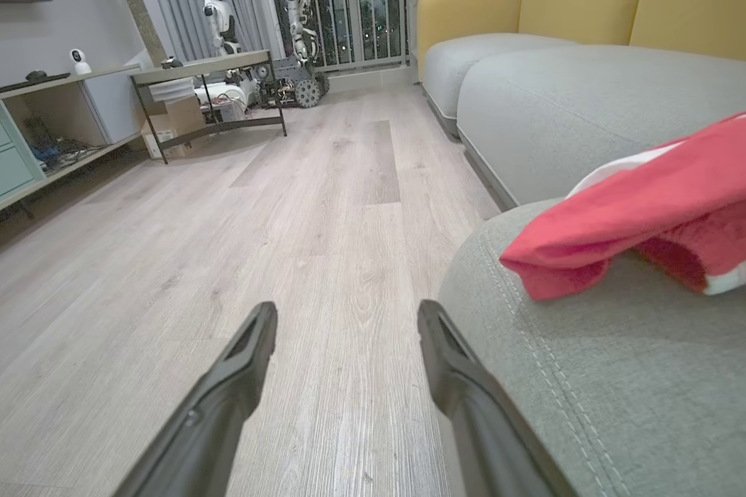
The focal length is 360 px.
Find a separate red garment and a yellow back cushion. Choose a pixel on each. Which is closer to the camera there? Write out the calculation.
Separate red garment: at (696, 208), depth ≈ 16.2 cm
Yellow back cushion: at (733, 29), depth ≈ 85.7 cm
Compare the depths: 16.2 < 85.7
Closer to the camera: separate red garment
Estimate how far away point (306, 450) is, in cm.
54.2
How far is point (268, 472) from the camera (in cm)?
52.3
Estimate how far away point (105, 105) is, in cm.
183.9
